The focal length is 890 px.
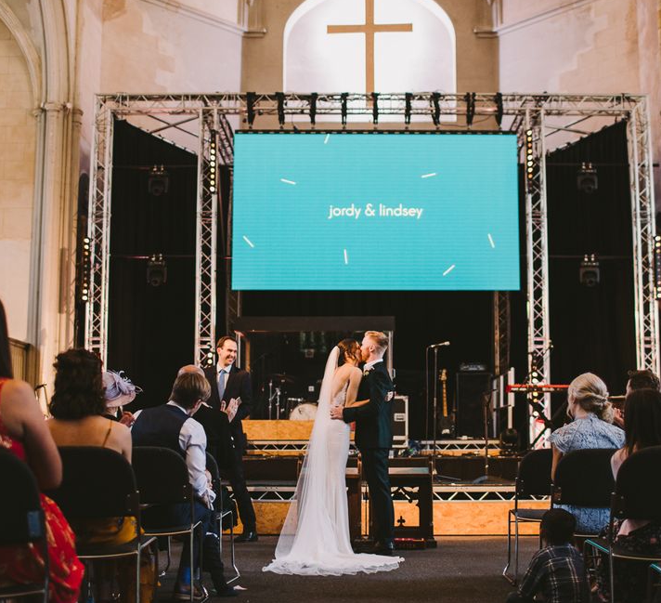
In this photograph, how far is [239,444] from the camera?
7.57 meters

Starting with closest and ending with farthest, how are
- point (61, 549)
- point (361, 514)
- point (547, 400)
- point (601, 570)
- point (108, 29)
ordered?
point (61, 549), point (601, 570), point (361, 514), point (547, 400), point (108, 29)

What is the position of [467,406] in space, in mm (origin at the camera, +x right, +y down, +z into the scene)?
(1965, 1505, 12816)

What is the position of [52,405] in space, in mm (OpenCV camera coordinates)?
(-1154, 432, 3723)

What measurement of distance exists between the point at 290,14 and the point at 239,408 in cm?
1057

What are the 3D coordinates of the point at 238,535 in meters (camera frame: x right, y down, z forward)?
(-0.81, 2.06, 7.87)

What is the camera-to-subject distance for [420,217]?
12.1 meters

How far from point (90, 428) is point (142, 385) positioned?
9.26m

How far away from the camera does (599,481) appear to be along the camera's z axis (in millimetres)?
4662

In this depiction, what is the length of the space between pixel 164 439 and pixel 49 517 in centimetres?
200

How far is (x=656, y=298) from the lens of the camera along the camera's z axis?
38.2ft

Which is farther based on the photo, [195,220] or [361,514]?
[195,220]

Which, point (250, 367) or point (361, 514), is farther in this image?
point (250, 367)

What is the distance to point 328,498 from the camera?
6.37 metres

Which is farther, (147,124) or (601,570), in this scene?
(147,124)

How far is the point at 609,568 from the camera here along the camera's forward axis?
4075mm

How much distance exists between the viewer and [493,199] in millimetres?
12100

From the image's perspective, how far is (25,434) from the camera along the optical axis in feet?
8.91

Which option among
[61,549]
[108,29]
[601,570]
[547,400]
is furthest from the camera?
[108,29]

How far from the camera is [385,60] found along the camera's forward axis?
1630 cm

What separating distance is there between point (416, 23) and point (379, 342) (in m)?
11.3

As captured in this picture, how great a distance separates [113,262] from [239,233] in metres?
1.95

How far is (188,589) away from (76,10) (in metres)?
10.0
